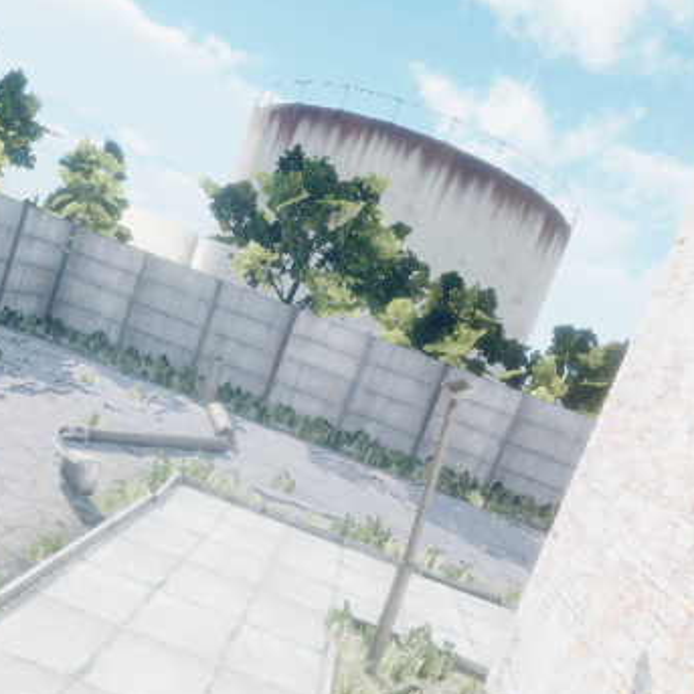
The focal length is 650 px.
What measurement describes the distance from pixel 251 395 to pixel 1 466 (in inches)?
557

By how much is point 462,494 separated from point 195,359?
10870 millimetres

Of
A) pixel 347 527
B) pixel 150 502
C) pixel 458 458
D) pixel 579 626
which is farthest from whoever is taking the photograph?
pixel 458 458

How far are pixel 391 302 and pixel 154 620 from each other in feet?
80.7

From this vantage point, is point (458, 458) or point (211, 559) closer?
point (211, 559)

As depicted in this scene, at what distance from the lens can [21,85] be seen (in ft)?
72.4

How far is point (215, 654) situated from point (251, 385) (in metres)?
17.9

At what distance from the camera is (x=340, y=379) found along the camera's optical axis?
77.4ft

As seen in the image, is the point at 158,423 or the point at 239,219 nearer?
the point at 158,423

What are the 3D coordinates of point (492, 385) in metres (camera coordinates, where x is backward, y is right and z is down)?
(-23.15, 5.11, 1.50)

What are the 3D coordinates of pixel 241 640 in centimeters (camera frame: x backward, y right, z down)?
(-644, -111, 309)

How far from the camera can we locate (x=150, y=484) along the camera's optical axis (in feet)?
32.2

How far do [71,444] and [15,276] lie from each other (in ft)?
41.5

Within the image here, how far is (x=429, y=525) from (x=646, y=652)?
10103 millimetres

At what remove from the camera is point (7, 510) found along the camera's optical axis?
7.41 metres

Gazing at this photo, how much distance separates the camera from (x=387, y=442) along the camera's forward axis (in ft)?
77.1

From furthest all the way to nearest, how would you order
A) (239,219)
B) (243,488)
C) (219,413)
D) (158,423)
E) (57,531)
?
(239,219), (219,413), (158,423), (243,488), (57,531)

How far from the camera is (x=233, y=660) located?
6.00 meters

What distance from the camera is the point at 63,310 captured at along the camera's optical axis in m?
24.0

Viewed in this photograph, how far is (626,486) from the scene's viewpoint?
20.1 ft

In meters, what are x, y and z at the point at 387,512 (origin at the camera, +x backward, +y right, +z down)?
(-14.25, 0.88, 3.79)

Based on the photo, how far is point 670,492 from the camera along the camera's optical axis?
5.32 m

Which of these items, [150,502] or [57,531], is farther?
[150,502]
